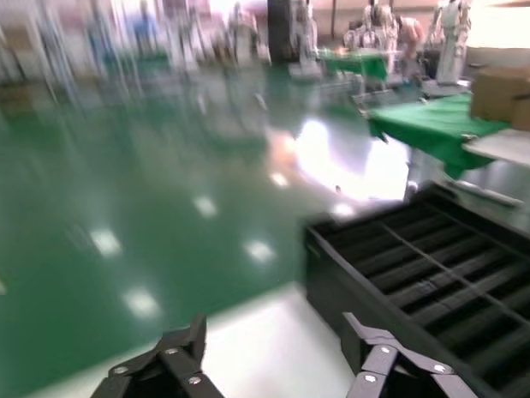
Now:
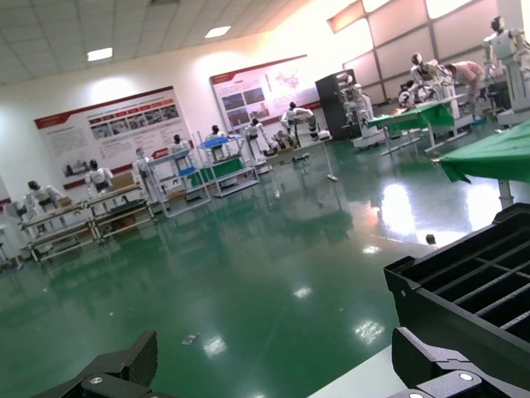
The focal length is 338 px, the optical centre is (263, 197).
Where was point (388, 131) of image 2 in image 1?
[325, 66]
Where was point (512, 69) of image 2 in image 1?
[449, 42]
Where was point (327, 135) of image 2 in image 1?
[266, 51]
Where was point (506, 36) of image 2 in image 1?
[456, 6]
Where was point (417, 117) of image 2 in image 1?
[356, 62]
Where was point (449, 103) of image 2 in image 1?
[387, 57]
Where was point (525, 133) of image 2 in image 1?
[443, 108]
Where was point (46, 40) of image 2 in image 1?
out of view
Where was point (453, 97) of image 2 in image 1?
[392, 51]
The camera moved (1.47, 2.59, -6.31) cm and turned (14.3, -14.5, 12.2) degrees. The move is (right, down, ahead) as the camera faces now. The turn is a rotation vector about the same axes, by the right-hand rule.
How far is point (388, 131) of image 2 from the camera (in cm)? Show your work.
Match in image 1: (325, 66)
Lens distortion: small
Corrected for the turn = (325, 66) rotated by (-14.3, 14.5, -12.2) degrees = (390, 131)
Parallax in x = 390 - 388 = 2 px, too small to triangulate
Depth by eye: about 594.2 cm
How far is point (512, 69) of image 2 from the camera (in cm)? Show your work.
Match in image 1: (449, 42)
Lens distortion: small
Corrected for the turn = (449, 42) rotated by (-14.3, 14.5, -12.2) degrees = (519, 71)
Parallax in x = 519 - 512 = 7 px, too small to triangulate
Depth by eye: about 464.8 cm
